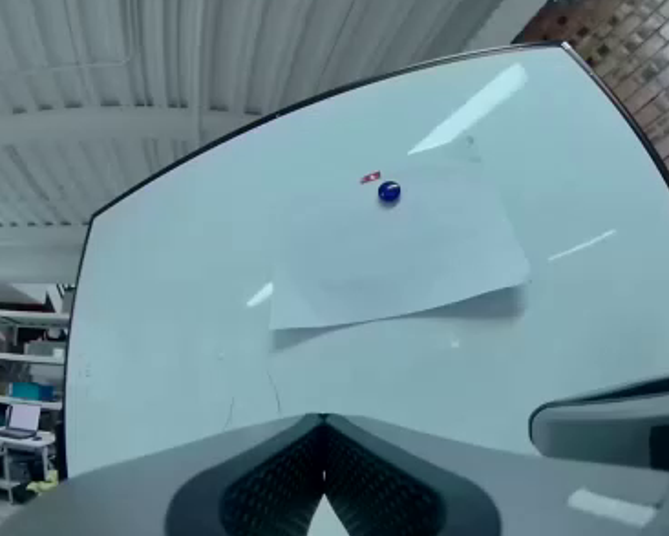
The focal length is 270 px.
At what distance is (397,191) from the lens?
1.198 feet

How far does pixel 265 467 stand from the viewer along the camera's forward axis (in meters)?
0.067

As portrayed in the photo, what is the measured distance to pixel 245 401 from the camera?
1.116 feet

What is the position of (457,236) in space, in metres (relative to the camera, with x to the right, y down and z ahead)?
(0.149, -0.038, 0.320)

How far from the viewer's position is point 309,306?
0.353m

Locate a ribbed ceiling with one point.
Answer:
(64, 11)

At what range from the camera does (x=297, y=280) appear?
0.373 meters

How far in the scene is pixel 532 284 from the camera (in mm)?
275

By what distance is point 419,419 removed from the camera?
268 mm

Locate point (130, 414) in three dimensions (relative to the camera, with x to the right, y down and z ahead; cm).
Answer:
(-38.2, 27.6, 40.4)

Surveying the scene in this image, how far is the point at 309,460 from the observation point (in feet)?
0.297

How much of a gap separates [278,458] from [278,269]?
0.328 meters
